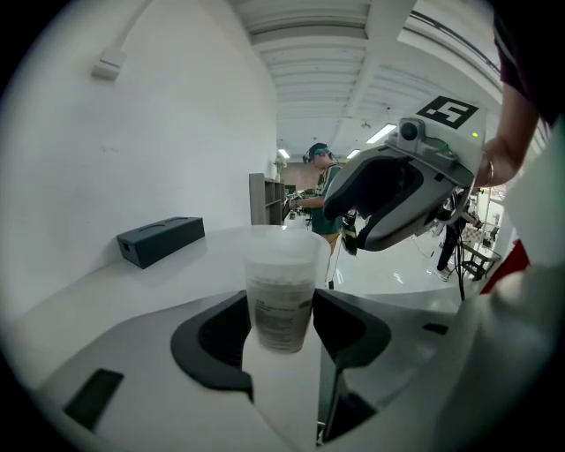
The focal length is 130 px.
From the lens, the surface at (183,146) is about 16.8 in away.
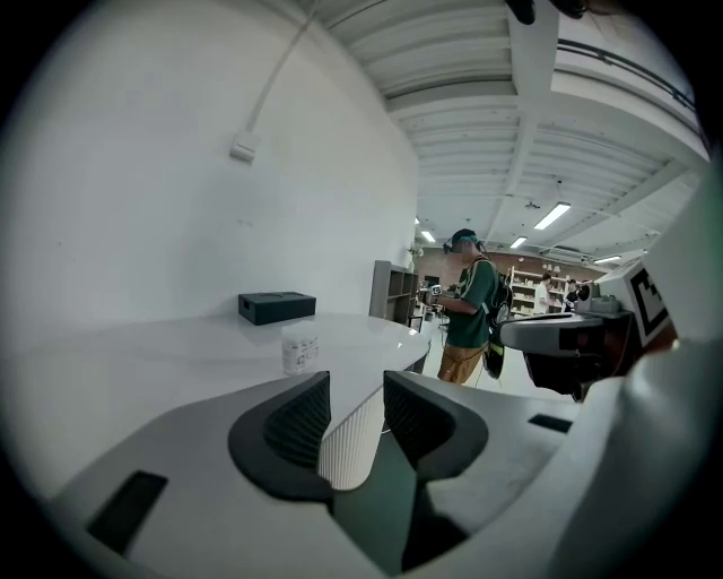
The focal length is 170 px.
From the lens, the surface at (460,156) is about 67.1 in away.
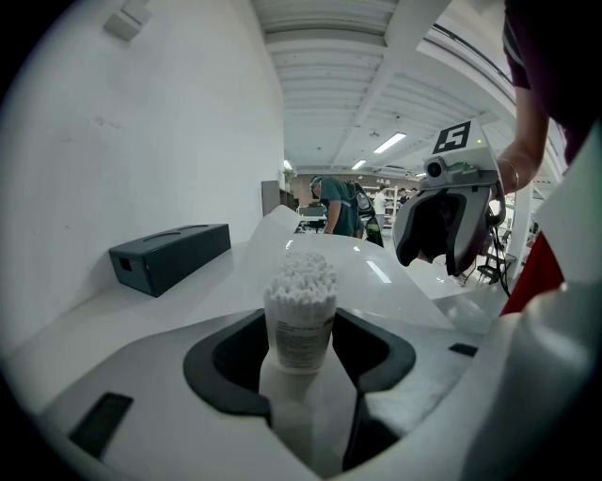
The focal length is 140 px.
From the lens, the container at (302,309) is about 3.5 in away.
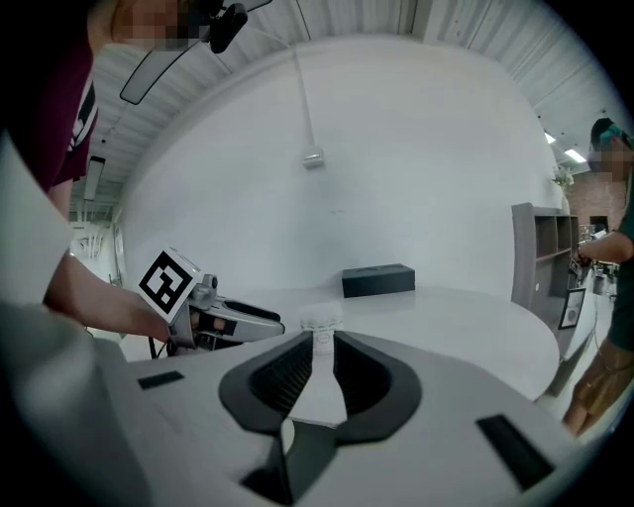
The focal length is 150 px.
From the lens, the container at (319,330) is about 8.8 in away.
